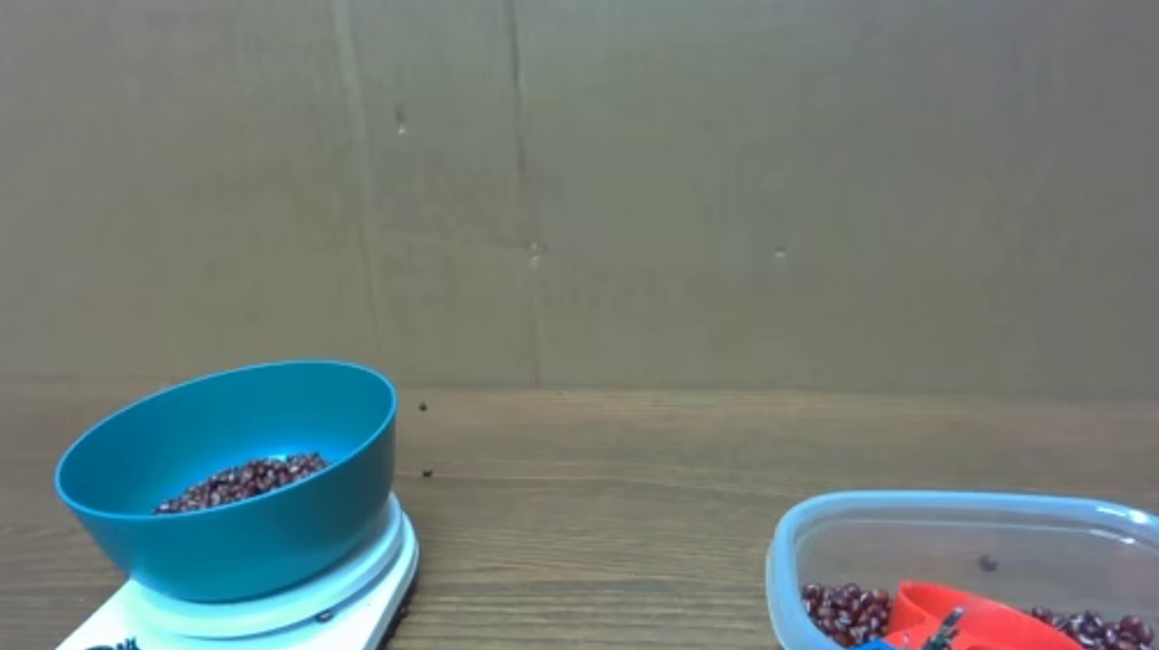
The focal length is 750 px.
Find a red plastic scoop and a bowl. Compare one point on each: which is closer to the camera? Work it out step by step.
Red plastic scoop: pixel (1009, 648), depth ≈ 27.9 cm
Bowl: pixel (223, 554), depth ≈ 32.3 cm
Compare the depths: 27.9 < 32.3
Answer: red plastic scoop
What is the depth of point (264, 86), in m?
0.607
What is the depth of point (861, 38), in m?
0.498
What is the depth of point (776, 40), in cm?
50.9
